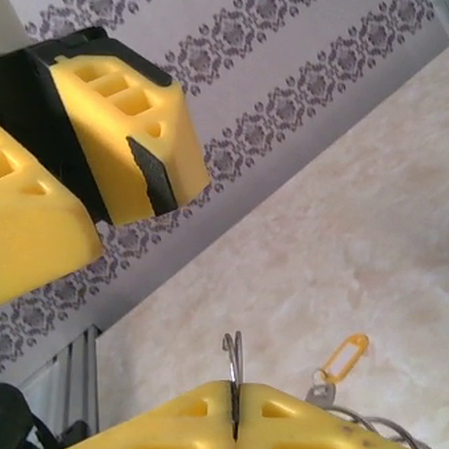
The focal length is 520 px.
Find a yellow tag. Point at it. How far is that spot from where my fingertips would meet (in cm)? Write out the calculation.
Where the fingertips would meet: pixel (238, 411), depth ≈ 9.3 cm
Yellow tag: pixel (336, 368), depth ≈ 40.8 cm
Ahead = object depth - fingertip depth = 40.8 - 9.3 = 31.5 cm
Right of the fingertips ≈ 7.8 cm
Down from the fingertips ≈ 8.5 cm
Straight-line distance = √(ahead² + right² + down²) = √(31.5² + 7.8² + 8.5²) = 33.5 cm
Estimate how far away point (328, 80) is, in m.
0.779
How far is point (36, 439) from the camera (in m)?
0.493
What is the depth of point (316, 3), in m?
0.745
